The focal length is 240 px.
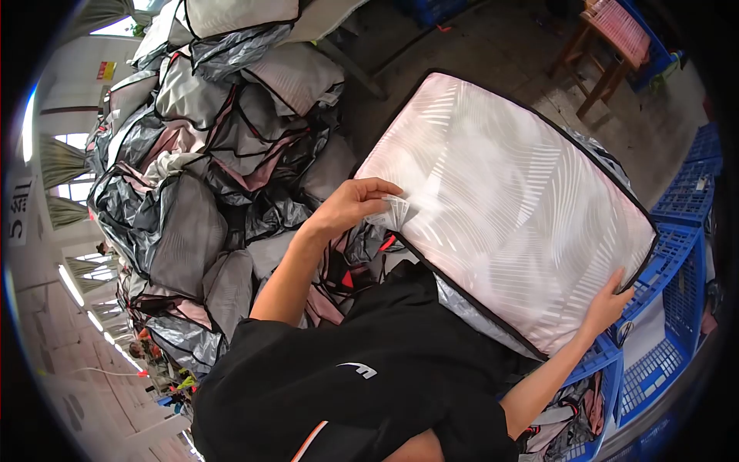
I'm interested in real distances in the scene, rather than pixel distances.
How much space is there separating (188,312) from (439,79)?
1.02 meters

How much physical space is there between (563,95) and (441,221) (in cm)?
106.9

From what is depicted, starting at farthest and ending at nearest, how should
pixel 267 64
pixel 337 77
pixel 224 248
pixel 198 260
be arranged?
pixel 224 248 > pixel 337 77 > pixel 198 260 > pixel 267 64

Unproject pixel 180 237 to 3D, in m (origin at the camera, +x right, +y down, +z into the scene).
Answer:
(-0.550, 0.027, 0.525)

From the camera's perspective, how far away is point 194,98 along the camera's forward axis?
48.0cm

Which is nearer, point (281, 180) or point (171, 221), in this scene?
point (171, 221)

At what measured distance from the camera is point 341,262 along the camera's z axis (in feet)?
3.60

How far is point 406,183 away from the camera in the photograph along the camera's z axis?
1.322 ft

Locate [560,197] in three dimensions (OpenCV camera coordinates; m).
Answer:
(0.322, -0.053, 0.298)

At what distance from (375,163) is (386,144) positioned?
0.04 m

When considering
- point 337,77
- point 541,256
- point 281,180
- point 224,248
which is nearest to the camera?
point 541,256

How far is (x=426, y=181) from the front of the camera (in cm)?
38.4

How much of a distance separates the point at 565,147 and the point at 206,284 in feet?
3.35

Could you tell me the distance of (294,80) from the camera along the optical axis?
1.947 feet

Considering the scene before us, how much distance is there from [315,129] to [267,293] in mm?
731

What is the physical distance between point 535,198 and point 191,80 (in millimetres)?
946

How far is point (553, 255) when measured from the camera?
0.31m

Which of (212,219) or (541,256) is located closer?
(541,256)

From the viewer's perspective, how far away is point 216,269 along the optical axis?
0.69 meters

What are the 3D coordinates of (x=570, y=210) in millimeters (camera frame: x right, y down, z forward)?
(341, -31, 291)

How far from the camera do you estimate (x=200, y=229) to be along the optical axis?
24.44 inches

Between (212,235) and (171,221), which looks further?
(212,235)

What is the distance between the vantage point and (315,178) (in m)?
0.91
